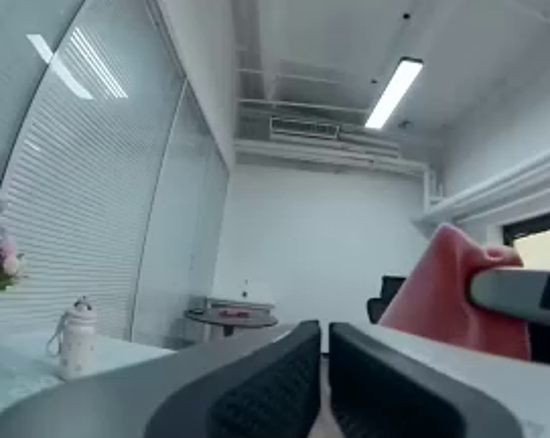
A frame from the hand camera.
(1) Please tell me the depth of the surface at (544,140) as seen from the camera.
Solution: 2.22 m
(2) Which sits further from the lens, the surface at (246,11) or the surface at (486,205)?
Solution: the surface at (486,205)
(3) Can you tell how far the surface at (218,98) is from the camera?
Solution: 3.07 m
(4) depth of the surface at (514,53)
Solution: 2.26 m
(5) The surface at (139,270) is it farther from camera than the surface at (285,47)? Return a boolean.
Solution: false
